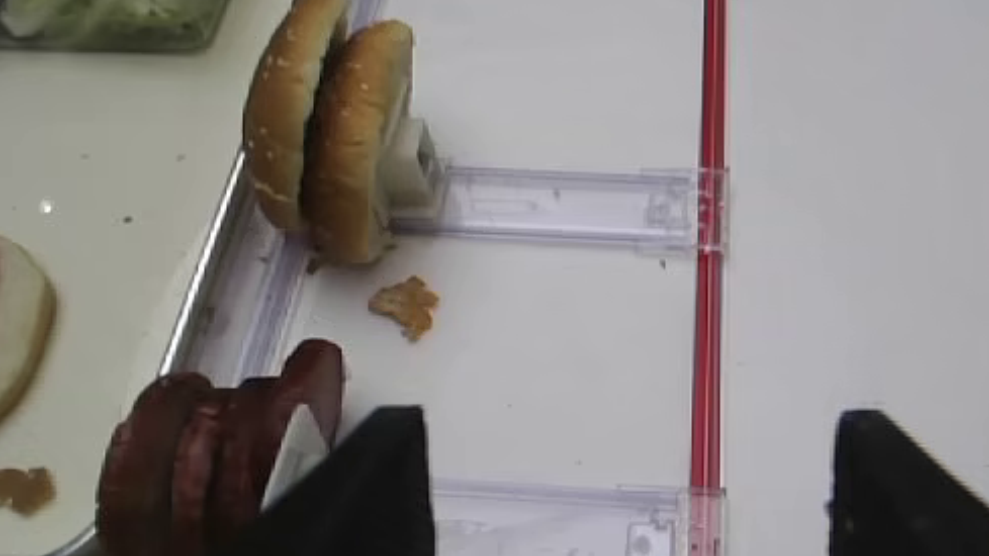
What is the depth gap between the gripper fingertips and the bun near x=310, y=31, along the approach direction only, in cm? 22.4 cm
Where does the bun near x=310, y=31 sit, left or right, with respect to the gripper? left
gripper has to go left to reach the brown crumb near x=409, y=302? yes
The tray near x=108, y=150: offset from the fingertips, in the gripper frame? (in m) left 0.217 m / down 0.055 m / forward 0.299 m
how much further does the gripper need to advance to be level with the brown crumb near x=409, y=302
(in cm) 23.7 cm
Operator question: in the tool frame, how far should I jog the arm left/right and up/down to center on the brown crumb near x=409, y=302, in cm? left 8.3 cm / down 9.5 cm
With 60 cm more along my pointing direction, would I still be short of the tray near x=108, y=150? no
